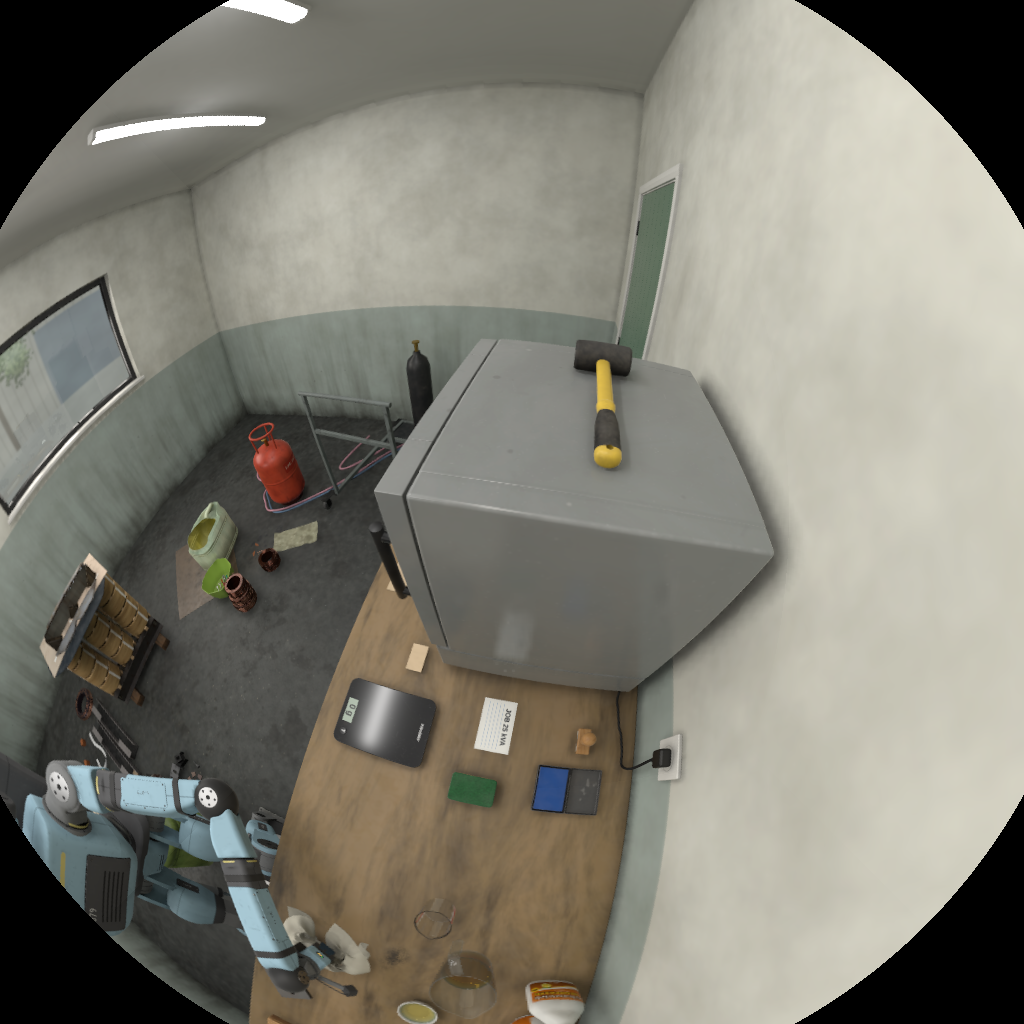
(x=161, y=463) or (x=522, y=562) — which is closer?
(x=522, y=562)

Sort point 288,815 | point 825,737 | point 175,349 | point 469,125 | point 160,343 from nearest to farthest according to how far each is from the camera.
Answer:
1. point 825,737
2. point 288,815
3. point 469,125
4. point 160,343
5. point 175,349

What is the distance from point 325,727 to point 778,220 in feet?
4.365

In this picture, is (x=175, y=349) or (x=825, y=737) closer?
(x=825, y=737)

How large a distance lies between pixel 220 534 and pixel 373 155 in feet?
9.327

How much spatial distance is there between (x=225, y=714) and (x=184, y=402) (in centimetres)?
297.4

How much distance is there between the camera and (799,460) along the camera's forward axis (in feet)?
1.077

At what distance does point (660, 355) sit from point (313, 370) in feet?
10.070

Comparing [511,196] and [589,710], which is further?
[511,196]

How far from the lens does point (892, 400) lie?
17.1 cm

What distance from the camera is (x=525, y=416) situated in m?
0.475

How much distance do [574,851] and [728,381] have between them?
3.258ft

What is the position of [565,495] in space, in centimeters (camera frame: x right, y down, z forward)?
(5.7, -1.8, 37.1)

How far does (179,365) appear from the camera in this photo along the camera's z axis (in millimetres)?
2119

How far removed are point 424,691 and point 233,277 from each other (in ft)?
12.494

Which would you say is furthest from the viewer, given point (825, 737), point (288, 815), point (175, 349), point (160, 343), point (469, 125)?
point (175, 349)

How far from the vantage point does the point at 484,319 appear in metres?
2.287

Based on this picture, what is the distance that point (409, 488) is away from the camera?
1.261 ft

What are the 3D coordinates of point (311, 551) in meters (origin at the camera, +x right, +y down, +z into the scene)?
(-1.322, 0.261, 2.059)

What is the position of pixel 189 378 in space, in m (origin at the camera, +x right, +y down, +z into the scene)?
(-3.229, -1.337, 2.295)

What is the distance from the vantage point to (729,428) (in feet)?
1.737

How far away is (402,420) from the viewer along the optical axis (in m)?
2.892

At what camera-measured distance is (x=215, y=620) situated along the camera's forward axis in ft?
5.329
